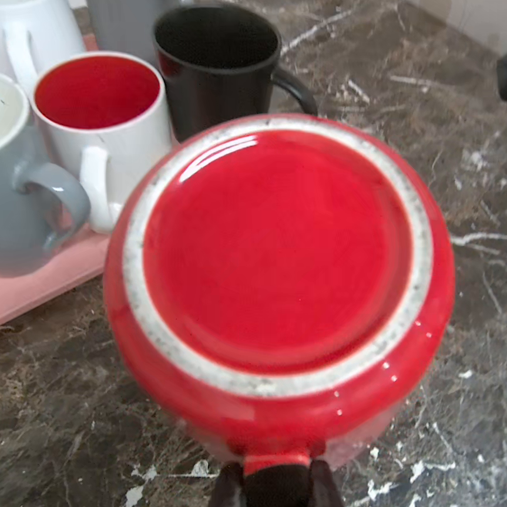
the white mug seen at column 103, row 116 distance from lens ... 30.5 centimeters.
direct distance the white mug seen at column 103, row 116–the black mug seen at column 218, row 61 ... 9.9 centimeters.
